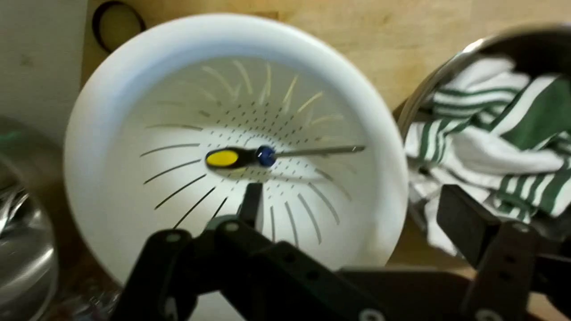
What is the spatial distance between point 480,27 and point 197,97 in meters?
0.31

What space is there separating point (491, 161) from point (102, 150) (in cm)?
33.8

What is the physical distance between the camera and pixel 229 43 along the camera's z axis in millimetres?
227

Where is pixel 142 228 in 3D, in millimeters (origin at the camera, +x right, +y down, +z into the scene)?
(-137, 62, 308)

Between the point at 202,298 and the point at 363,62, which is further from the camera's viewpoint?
the point at 363,62

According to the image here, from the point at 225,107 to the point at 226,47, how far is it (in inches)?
5.46

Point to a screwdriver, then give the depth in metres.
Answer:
(241, 157), 0.336 metres

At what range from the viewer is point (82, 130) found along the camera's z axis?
0.806 ft

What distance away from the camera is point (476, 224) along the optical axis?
128mm

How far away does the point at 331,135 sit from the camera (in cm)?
32.4

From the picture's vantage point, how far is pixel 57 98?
1.300 ft

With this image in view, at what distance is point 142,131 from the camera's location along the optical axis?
309 mm

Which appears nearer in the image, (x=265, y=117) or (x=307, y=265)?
(x=307, y=265)

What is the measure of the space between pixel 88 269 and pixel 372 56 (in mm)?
444

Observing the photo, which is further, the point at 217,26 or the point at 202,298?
the point at 202,298

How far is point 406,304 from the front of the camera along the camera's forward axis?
3.27 inches

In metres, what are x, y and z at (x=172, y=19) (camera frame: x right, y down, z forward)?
(-0.129, -0.159, 0.365)

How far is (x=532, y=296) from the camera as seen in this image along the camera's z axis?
0.43 m
